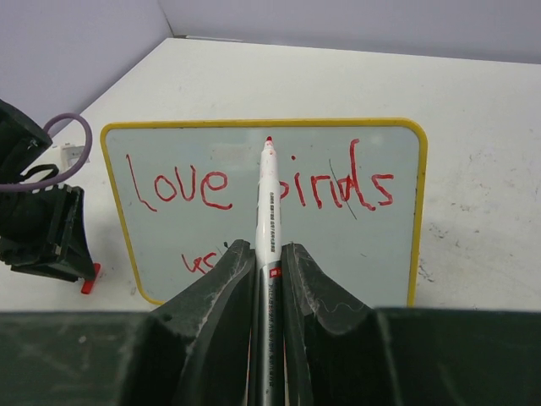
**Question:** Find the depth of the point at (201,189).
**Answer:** ~34 cm

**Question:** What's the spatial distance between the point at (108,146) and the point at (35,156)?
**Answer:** ~7 cm

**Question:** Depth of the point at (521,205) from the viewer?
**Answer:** ~43 cm

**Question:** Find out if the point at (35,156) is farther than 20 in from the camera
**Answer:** No

